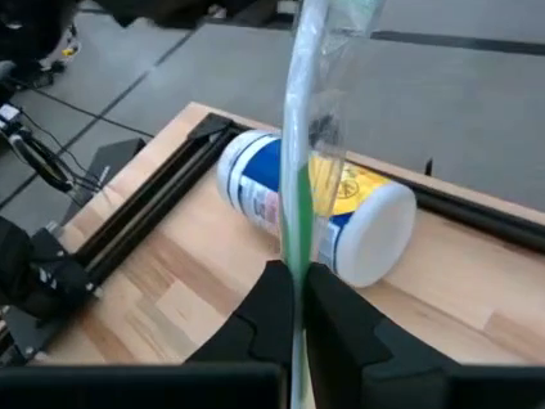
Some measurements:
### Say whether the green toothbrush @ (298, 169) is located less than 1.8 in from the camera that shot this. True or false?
false

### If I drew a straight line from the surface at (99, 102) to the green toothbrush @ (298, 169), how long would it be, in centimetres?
The distance is about 323.0 cm.

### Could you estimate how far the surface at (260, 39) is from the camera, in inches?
Roughly 107.1 in from the viewpoint.

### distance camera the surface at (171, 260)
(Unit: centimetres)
Depth: 56.2 cm.

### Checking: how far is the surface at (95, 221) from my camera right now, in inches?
The surface at (95, 221) sits about 26.4 in away.

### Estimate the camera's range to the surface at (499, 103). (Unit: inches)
Around 66.4 in.

